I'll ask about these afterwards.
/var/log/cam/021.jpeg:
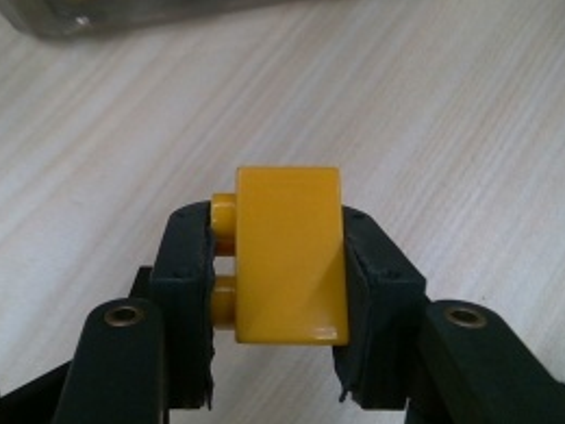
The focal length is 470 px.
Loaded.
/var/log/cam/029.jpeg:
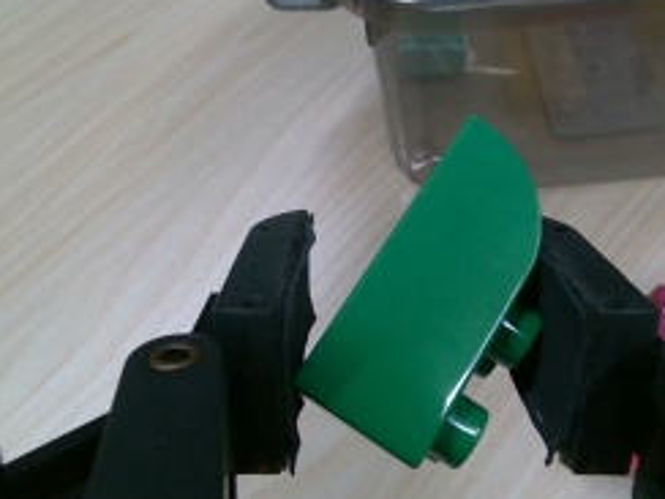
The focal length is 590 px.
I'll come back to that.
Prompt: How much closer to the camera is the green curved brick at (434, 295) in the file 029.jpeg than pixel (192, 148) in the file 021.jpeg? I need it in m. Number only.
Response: 0.072

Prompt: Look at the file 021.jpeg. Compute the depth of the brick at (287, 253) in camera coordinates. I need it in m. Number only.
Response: 0.091

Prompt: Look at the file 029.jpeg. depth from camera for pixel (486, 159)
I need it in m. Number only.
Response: 0.095

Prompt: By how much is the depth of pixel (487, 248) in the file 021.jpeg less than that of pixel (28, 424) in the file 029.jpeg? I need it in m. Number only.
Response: 0.088

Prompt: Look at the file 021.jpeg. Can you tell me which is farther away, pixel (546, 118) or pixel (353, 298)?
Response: pixel (546, 118)

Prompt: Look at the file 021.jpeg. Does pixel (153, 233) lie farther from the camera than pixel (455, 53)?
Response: Nope.

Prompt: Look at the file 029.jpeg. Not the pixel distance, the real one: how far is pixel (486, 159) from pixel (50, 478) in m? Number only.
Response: 0.075

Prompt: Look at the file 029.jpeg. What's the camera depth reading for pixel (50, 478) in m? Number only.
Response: 0.067

